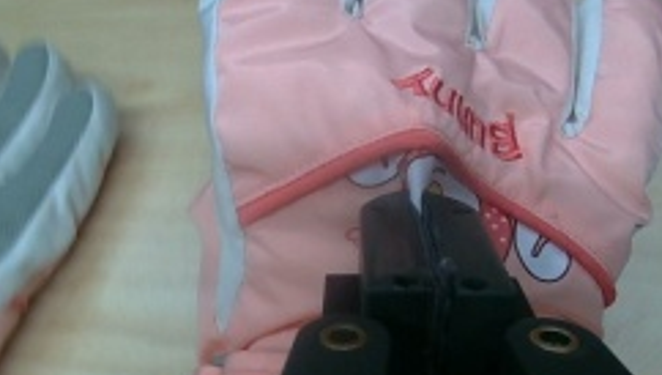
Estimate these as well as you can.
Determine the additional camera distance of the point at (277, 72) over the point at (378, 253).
about 37 mm
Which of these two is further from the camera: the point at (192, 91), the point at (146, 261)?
the point at (192, 91)
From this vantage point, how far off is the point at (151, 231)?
about 221 mm
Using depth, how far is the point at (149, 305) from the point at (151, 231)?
about 29 mm
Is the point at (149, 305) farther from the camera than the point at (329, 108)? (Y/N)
Y
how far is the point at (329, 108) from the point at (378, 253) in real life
about 41 mm
